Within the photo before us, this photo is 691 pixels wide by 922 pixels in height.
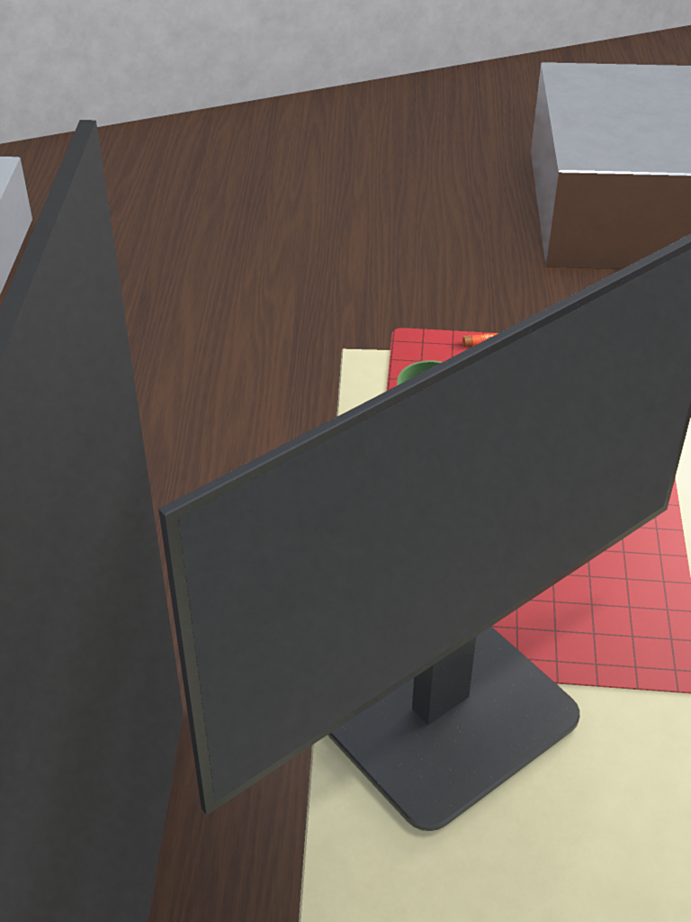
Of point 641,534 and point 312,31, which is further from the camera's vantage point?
point 312,31

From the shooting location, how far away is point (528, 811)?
1.17 m

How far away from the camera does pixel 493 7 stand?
4.18m

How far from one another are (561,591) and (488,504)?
14.46 inches

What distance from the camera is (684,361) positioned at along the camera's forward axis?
1.12 meters

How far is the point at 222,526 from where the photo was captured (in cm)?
82.2

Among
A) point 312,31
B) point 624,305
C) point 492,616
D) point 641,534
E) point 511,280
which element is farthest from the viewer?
point 312,31

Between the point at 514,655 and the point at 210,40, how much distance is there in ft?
10.11

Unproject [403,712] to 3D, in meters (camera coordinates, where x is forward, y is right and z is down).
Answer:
(1.234, 0.058, 0.252)

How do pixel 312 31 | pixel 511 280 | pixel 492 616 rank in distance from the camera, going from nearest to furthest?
pixel 492 616, pixel 511 280, pixel 312 31

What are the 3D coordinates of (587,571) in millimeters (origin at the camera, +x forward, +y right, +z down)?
(1386, 272, 124)

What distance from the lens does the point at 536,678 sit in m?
1.26

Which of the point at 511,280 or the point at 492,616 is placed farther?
the point at 511,280

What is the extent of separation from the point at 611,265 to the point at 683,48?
146.3 centimetres

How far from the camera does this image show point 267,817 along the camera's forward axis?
2141mm

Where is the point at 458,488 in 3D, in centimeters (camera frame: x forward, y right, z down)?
(98.9, 9.1, 2.2)

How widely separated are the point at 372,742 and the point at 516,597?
20.3 cm

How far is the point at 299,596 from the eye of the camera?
92.8 centimetres

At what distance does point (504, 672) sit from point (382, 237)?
2.37 metres

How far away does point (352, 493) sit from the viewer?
89.8cm

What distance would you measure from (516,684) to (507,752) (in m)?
0.08

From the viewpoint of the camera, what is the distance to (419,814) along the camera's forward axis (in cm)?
115.1

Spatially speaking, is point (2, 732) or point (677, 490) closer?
point (2, 732)
